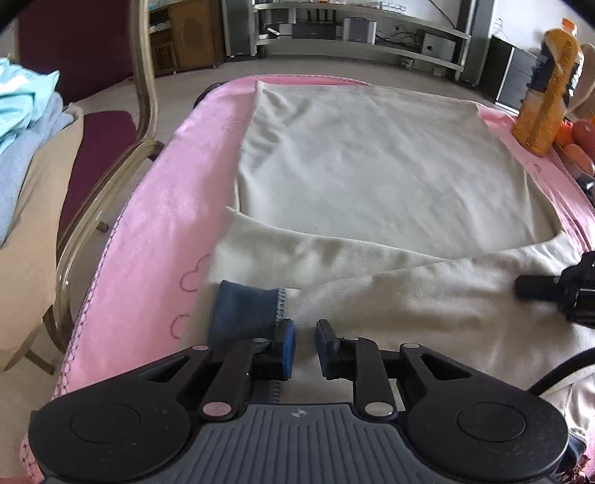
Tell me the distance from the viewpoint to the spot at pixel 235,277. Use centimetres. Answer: 18.4 cm
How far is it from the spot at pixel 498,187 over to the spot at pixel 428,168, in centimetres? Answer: 10.0 cm
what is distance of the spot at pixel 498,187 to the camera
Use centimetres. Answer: 26.6 cm
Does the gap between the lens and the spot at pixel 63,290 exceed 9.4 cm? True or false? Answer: true
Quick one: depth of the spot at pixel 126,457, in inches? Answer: 1.5 in
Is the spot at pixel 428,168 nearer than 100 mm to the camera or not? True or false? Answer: false
